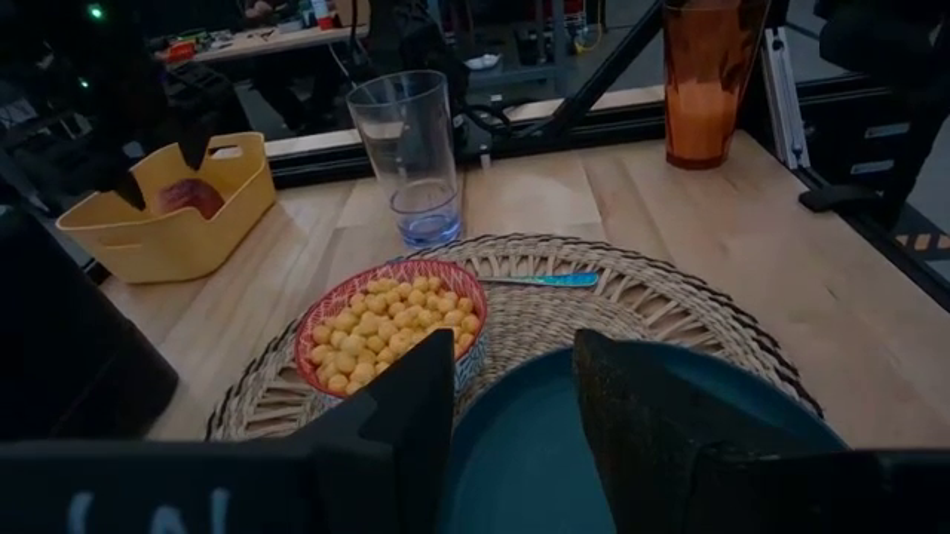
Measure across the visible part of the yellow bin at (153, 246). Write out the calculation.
True size ~ 20.7 cm
Opposite edges: (104, 266), (265, 155)
Apparent size = sqrt((265 - 104)**2 + (266 - 155)**2) = 196 px
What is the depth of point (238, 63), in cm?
284.1
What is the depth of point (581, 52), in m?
3.30
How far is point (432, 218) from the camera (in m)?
0.45
